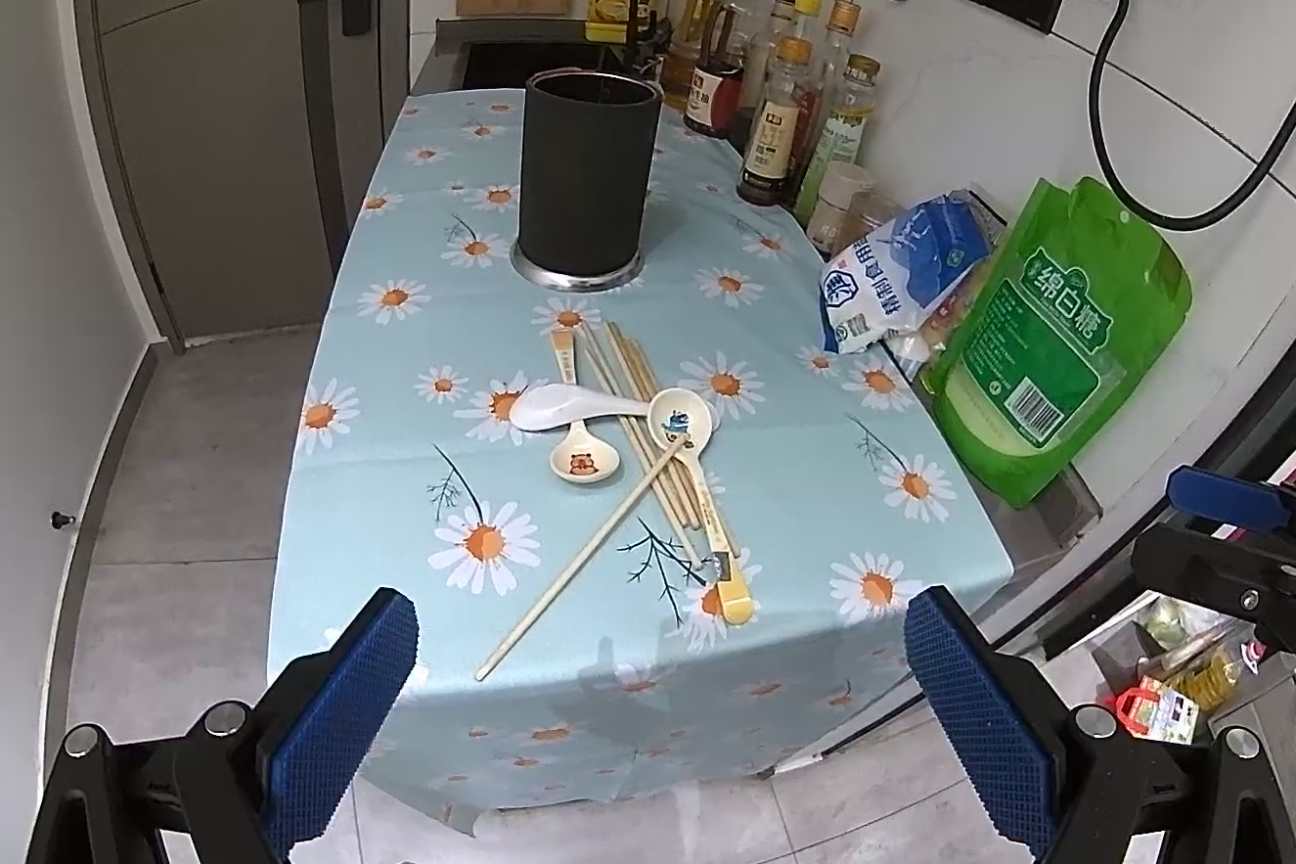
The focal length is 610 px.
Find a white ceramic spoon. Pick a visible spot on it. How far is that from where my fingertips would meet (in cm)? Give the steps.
Where the fingertips would meet: pixel (667, 584), depth ≈ 13.1 cm
White ceramic spoon: pixel (546, 406), depth ≈ 38.2 cm
Ahead = object depth − fingertip depth = 38.2 − 13.1 = 25.1 cm
Right of the fingertips ≈ -7.8 cm
Down from the fingertips ≈ -4.7 cm
Distance = √(ahead² + right² + down²) = √(25.1² + (-7.8)² + (-4.7)²) = 26.7 cm
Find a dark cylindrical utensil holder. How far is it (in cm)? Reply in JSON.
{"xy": [589, 178], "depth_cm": 43.2}
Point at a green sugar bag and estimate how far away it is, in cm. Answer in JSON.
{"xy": [1059, 339], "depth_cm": 35.6}
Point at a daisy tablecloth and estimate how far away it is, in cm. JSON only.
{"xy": [389, 399], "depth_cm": 38.7}
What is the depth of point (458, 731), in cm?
31.6
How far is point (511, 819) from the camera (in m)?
0.915
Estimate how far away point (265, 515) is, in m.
1.220
